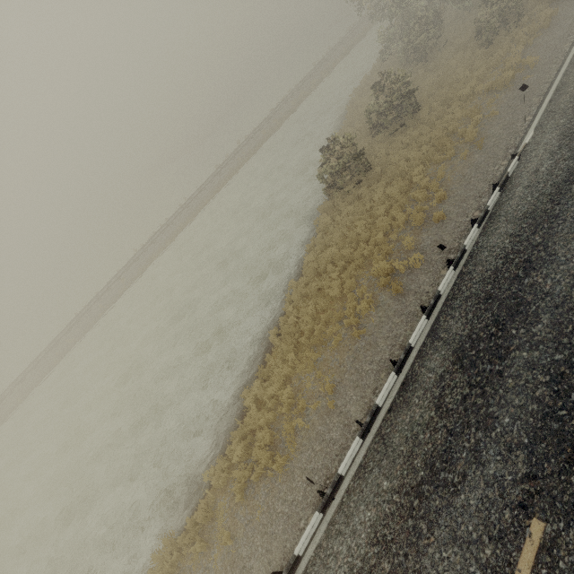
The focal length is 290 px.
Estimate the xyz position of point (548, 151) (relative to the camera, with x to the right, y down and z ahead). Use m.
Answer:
(9.83, -5.11, 10.79)

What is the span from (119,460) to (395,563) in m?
14.1

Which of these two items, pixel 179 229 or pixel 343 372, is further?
pixel 179 229

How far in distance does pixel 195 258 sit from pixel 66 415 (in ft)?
50.0

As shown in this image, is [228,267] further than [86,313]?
No

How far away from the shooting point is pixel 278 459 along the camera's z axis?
29.7ft

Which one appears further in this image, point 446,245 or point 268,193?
point 268,193

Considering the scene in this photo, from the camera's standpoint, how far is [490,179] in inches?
464

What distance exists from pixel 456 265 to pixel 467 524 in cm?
692

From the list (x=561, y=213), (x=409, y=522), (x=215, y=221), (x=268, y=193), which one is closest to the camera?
(x=409, y=522)

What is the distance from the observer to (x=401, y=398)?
8367 mm

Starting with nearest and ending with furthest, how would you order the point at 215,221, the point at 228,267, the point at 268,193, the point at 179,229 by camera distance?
1. the point at 228,267
2. the point at 268,193
3. the point at 215,221
4. the point at 179,229

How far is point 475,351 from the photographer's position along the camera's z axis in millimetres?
7996

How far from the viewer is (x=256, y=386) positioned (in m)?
11.7

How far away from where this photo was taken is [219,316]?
17.7 m

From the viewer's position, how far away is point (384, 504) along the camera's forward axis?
7.06 meters

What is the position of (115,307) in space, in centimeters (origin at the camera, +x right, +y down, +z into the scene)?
(-1760, 207, 2941)

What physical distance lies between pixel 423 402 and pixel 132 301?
27.8 m

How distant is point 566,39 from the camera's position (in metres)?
14.6

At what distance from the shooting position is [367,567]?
6.53 m
